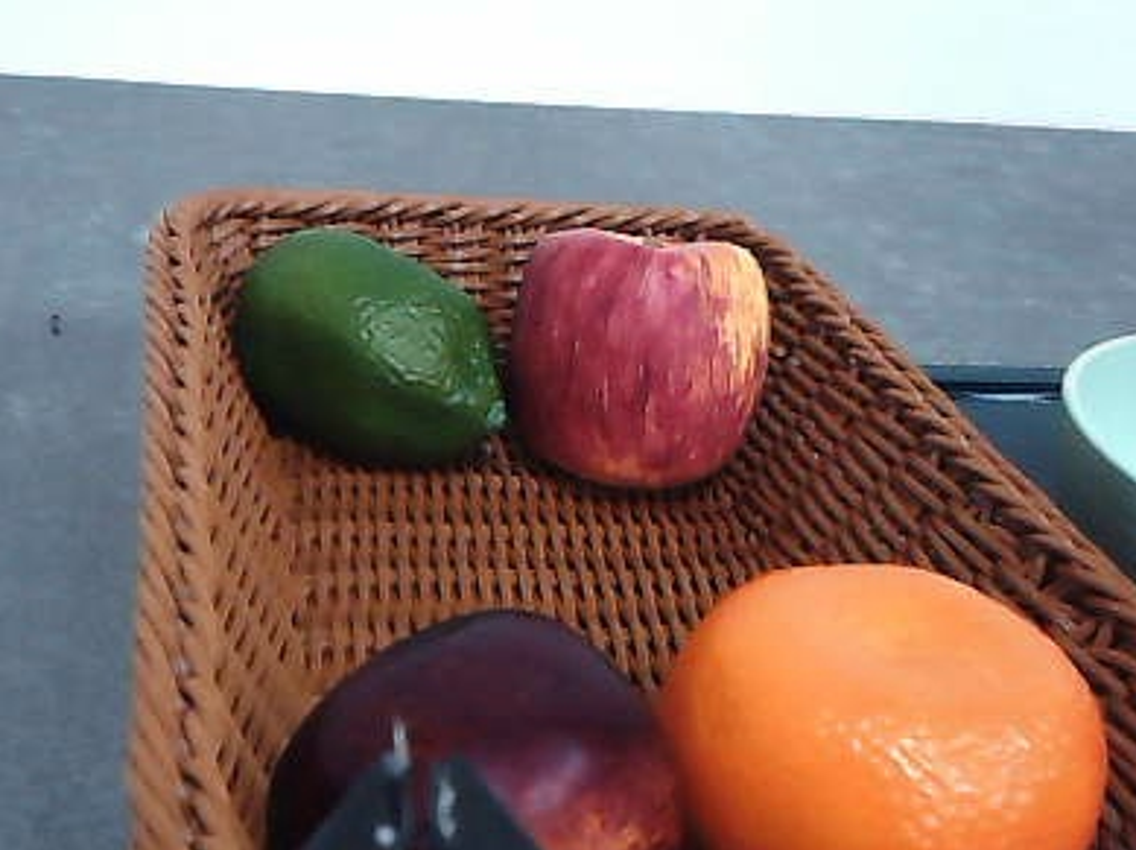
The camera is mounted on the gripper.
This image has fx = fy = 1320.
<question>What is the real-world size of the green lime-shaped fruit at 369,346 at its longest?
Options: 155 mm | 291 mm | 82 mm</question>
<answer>82 mm</answer>
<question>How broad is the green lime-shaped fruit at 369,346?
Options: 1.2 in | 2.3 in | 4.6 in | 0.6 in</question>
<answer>2.3 in</answer>
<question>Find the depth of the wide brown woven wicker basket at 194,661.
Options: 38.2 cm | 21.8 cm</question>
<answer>21.8 cm</answer>
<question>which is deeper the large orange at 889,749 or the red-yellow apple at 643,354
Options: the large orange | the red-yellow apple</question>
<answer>the red-yellow apple</answer>
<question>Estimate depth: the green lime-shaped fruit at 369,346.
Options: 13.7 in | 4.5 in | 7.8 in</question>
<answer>13.7 in</answer>
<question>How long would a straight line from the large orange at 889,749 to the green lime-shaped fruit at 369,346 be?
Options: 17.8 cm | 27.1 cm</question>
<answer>17.8 cm</answer>
